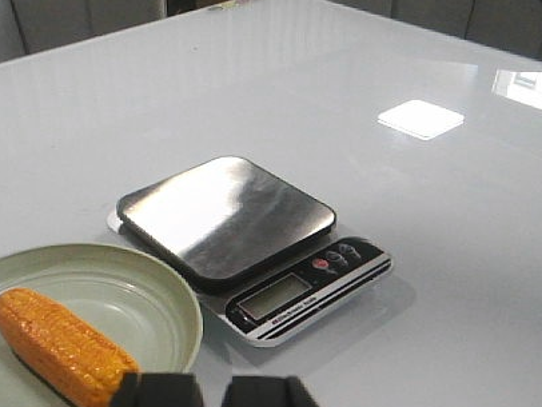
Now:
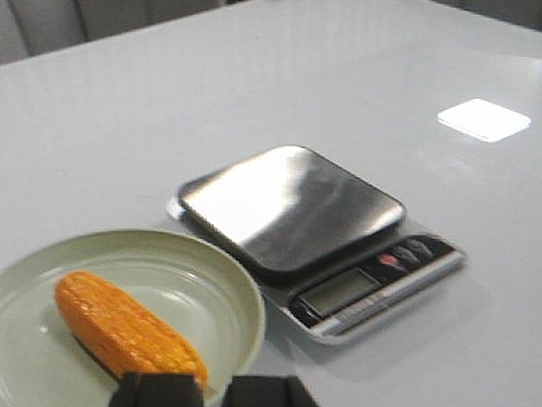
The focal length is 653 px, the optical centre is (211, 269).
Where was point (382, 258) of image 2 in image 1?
[315, 262]
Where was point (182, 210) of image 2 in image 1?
[121, 222]
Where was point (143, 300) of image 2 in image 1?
[84, 314]
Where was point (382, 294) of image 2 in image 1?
[314, 297]
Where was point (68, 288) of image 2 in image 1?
[7, 306]
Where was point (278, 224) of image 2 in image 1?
[216, 234]
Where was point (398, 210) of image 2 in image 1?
[330, 216]
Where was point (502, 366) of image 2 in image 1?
[430, 362]
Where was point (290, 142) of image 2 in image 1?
[229, 152]
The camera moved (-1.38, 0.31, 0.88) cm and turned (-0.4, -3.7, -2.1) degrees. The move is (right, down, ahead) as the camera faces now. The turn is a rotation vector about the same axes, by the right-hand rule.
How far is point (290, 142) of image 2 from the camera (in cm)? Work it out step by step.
Match in image 1: (229, 152)
Lens distortion: small
Corrected for the turn = (229, 152) rotated by (0.4, 3.7, 2.1) degrees = (276, 148)
Shift in x = 276 − 290 = -14 px
Pixels from centre = 276 − 211 = 65 px
Depth = (focal length × move right − pixels from centre × move ahead) / shift = (653 × (-1.38) − 65 × 0.88) / (-14) = (-901.14 − 57.2) / (-14) = -958.34 / (-14) = 68.5 cm
